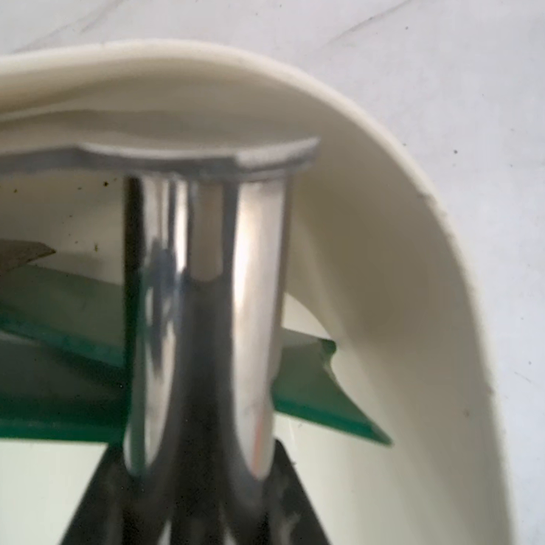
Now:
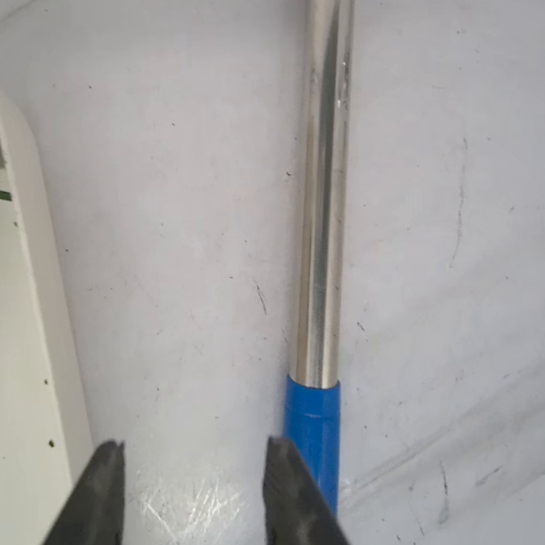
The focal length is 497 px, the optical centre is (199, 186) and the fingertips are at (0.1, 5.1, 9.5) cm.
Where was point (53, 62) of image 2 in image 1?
[408, 108]
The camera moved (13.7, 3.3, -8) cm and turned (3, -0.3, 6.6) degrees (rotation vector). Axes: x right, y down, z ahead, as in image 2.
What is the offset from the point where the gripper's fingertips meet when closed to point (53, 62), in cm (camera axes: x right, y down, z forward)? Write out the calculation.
Same point in image 1: (408, 108)
Lens distortion: small
Corrected for the turn = (408, 108) rotated by (-3, 0.3, -6.6) degrees = (401, 111)
Parallax in x = 401 - 53 = 348 px
Pixels from centre = 401 - 199 = 202 px
Depth = (focal length · move right - pixels from centre · move ahead) / parallax = (497 · 13.7 - 202 · (-8)) / 348 = (6808.9 - (-1616)) / 348 = 8424.9 / 348 = 24.2 cm
Right of the camera ≈ -7.1 cm
Down from the camera ≈ -5.6 cm
Offset = (right, down, depth) - fingertips = (-7.1, -5.6, 24.2) - (0.1, 5.1, 9.5) = (-7.2, -10.7, 14.7) cm
If I closed now, would that point be between the fingertips? no
